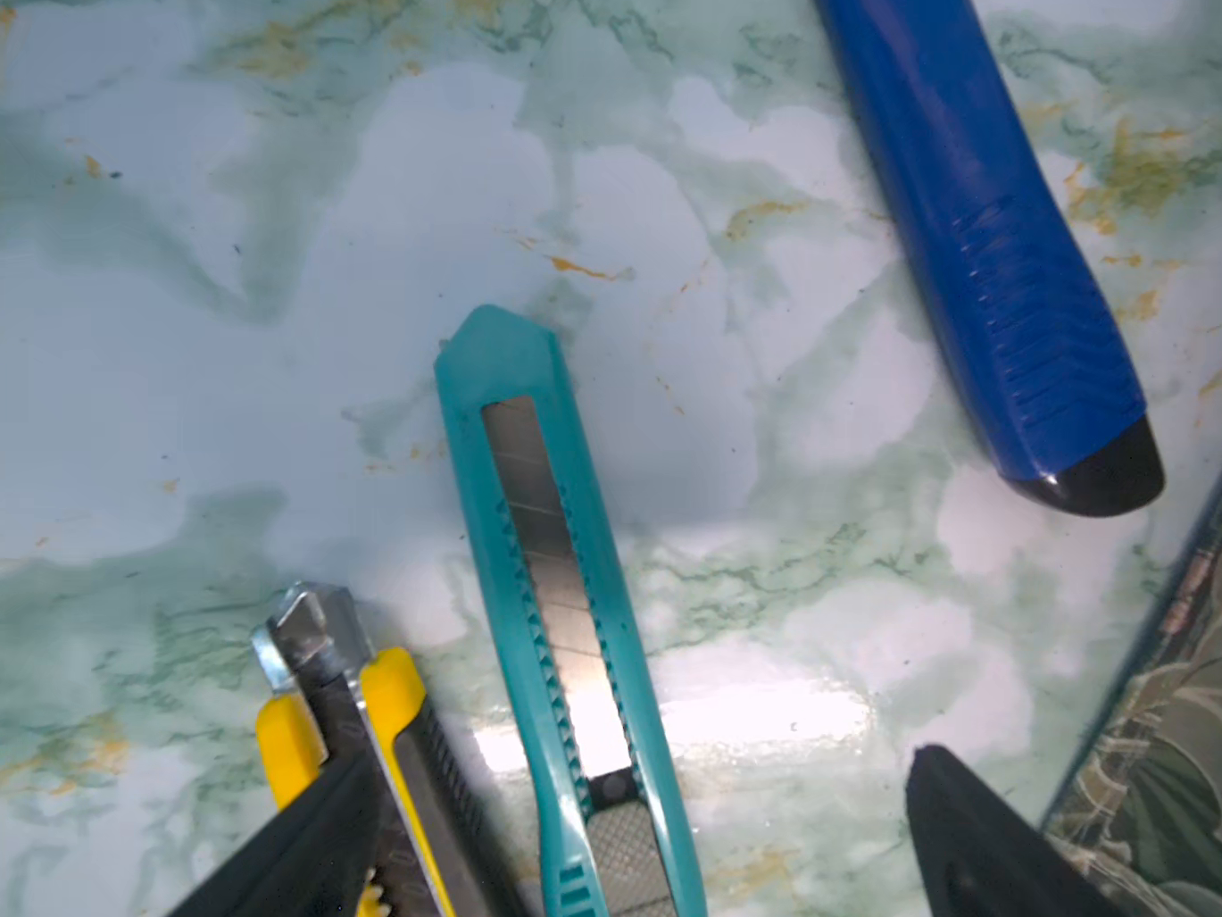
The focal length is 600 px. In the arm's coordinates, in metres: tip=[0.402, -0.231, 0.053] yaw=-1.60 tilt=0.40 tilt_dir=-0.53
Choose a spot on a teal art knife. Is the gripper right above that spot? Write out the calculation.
Teal art knife: pixel (562, 643)
Going straight down, the gripper lands at: (608, 692)
Error right in the image ~ -0.009 m
Error up in the image ~ 0.011 m
Image right, in the arm's axes = (cos(yaw), sin(yaw)) = (cos(-1.60), sin(-1.60)) = (-0.029, -1.000)
Image up, in the arm's axes = (-sin(yaw), cos(yaw)) = (1.000, -0.029)
Move = error right * image right + error up * image up = -0.009 * (-0.029, -1.000) + 0.011 * (1.000, -0.029) = (0.011, 0.009) m
Goal = tip + move = (0.402, -0.231) + (0.011, 0.009) = (0.413, -0.222) m
Length of the move = sqrt(0.011**2 + 0.009**2) = 0.014 m
Lined up (within 0.02 m)? 0.014 < 0.02, so yes
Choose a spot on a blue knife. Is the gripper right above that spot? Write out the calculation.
Blue knife: pixel (983, 244)
Going straight down, the gripper lands at: (608, 692)
Error right in the image ~ 0.077 m
Error up in the image ~ 0.083 m
Image right, in the arm's axes = (cos(yaw), sin(yaw)) = (cos(-1.60), sin(-1.60)) = (-0.029, -1.000)
Image up, in the arm's axes = (-sin(yaw), cos(yaw)) = (1.000, -0.029)
Move = error right * image right + error up * image up = 0.077 * (-0.029, -1.000) + 0.083 * (1.000, -0.029) = (0.081, -0.079) m
Goal = tip + move = (0.402, -0.231) + (0.081, -0.079) = (0.483, -0.310) m
Length of the move = sqrt(0.081**2 + (-0.079)**2) = 0.113 m
Lined up (within 0.02 m)? 0.113 >= 0.02, so no
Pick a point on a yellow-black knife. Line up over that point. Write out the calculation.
Yellow-black knife: pixel (398, 771)
Going straight down, the gripper lands at: (608, 692)
Error right in the image ~ -0.041 m
Error up in the image ~ -0.010 m
Image right, in the arm's axes = (cos(yaw), sin(yaw)) = (cos(-1.60), sin(-1.60)) = (-0.029, -1.000)
Image up, in the arm's axes = (-sin(yaw), cos(yaw)) = (1.000, -0.029)
Move = error right * image right + error up * image up = -0.041 * (-0.029, -1.000) + (-0.010) * (1.000, -0.029) = (-0.009, 0.041) m
Goal = tip + move = (0.402, -0.231) + (-0.009, 0.041) = (0.393, -0.190) m
Length of the move = sqrt((-0.009)**2 + 0.041**2) = 0.042 m
Lined up to begin with (within 0.02 m)? 0.042 >= 0.02, so no
